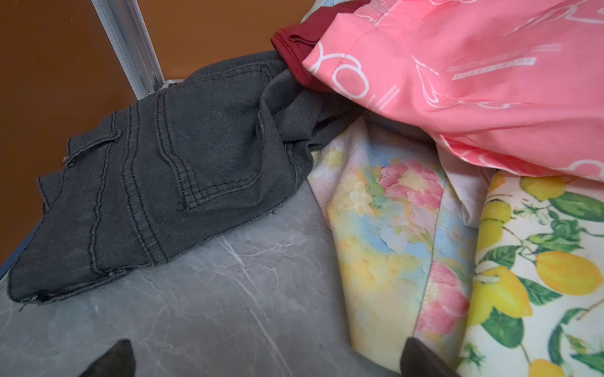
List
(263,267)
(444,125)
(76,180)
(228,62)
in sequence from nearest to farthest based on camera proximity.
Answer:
(444,125) → (263,267) → (76,180) → (228,62)

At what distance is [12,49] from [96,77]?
0.348 ft

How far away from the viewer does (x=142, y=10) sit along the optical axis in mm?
389

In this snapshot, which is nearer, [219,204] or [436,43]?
[219,204]

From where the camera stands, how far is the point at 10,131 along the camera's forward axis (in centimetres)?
24.6

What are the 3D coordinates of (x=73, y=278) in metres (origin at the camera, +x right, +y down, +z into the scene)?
(-0.149, 0.055, 0.160)

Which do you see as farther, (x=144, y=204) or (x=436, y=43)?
(x=436, y=43)

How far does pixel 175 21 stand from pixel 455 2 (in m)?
0.361

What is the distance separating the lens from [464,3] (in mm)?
240

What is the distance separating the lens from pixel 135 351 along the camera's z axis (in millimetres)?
154

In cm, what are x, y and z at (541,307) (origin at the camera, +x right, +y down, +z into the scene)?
(10.9, 5.2, 13.9)

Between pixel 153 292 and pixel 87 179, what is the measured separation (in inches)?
4.25

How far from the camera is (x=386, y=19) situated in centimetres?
23.6

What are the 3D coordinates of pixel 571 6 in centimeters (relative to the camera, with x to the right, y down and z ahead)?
(15.9, -10.1, 18.8)

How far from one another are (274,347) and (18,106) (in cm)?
33.9

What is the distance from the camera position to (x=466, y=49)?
215mm

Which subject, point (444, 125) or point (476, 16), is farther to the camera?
point (476, 16)

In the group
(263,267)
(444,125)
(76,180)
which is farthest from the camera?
(76,180)

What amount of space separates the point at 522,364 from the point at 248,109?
0.229 meters

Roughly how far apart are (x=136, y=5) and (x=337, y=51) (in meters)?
0.376

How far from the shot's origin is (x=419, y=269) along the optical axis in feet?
0.529

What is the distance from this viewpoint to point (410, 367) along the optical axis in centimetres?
9.5

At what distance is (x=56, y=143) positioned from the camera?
295 mm
